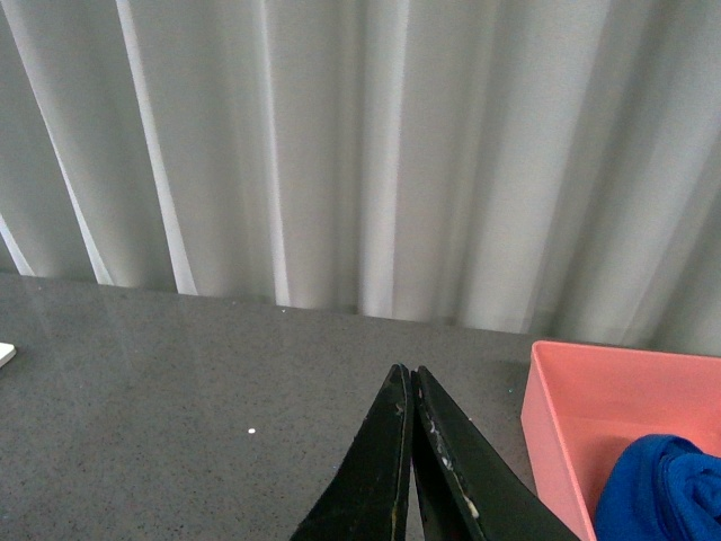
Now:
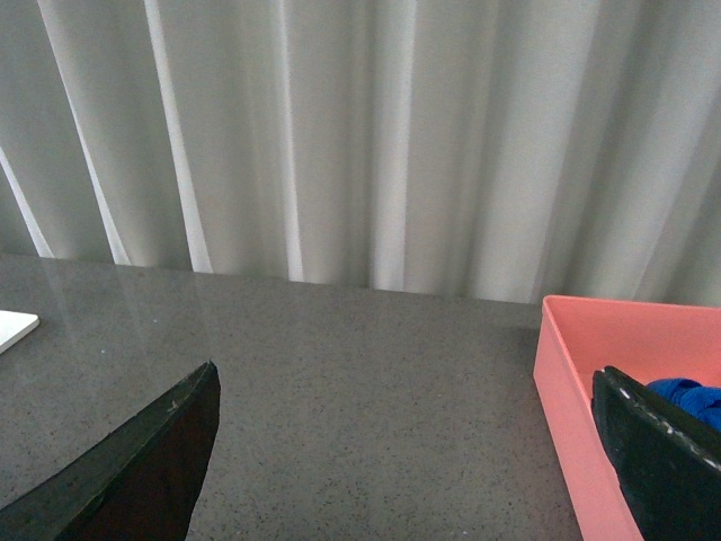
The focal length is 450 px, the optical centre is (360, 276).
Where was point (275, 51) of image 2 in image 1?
[257, 75]
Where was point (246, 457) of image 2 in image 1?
[223, 511]
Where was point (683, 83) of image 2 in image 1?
[684, 118]
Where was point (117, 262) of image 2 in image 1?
[100, 281]
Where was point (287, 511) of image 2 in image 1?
out of view
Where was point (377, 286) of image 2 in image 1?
[366, 312]
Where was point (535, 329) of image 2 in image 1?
[525, 365]
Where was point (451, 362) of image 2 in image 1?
hidden
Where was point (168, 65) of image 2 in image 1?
[144, 89]
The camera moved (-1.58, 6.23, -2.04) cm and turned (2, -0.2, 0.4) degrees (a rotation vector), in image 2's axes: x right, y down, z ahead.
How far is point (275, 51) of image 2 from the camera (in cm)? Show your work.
In image 1: (257, 75)
Lens distortion: small
Corrected for the turn = (257, 75) rotated by (-2, 0.2, -0.4) degrees = (259, 94)
Parallax in y = 94 - 51 = 43 px
Pixels from centre = 94 - 276 = -182 px
Depth = (focal length * move down - pixels from centre * move ahead) / parallax = (450 * 6.23 - (-182) * (-2.04)) / 43 = (2803.5 - 371.28) / 43 = 2432.22 / 43 = 56.6 cm
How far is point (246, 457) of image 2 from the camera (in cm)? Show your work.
In image 1: (223, 511)
Lens distortion: small
Corrected for the turn = (223, 511) rotated by (-2, 0.2, -0.4) degrees = (224, 532)
Parallax in y = 532 - 457 = 75 px
Pixels from centre = 532 - 276 = 256 px
Depth = (focal length * move down - pixels from centre * move ahead) / parallax = (450 * 6.23 - 256 * (-2.04)) / 75 = (2803.5 - (-522.24)) / 75 = 3325.74 / 75 = 44.3 cm
